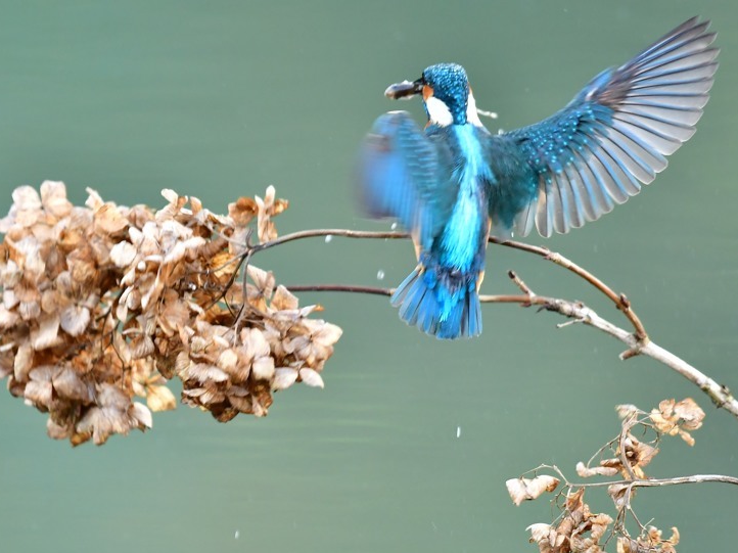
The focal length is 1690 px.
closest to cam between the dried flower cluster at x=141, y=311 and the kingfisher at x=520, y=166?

the dried flower cluster

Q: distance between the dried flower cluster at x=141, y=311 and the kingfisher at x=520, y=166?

24.2 centimeters

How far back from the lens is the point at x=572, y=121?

84.2 centimeters

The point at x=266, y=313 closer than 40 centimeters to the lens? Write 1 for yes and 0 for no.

0

